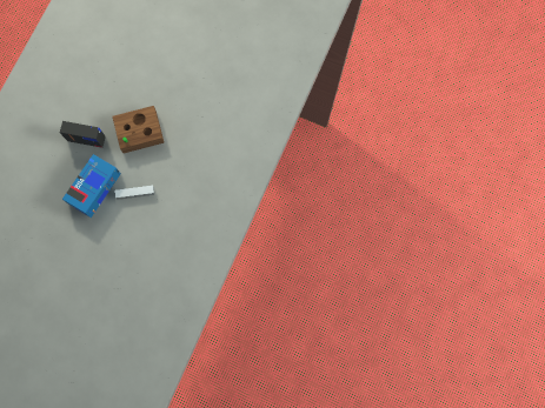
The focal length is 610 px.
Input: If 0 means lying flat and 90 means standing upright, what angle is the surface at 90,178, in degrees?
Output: 0 deg
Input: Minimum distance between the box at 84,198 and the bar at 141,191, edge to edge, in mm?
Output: 12 millimetres
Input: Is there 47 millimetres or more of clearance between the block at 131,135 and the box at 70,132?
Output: no
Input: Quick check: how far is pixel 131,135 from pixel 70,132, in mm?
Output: 109 millimetres
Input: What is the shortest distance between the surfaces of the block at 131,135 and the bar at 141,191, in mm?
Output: 74 millimetres
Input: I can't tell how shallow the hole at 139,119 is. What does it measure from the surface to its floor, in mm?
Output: 11 millimetres
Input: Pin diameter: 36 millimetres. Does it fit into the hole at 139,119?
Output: no
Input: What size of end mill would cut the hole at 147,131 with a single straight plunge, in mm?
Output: 17 millimetres
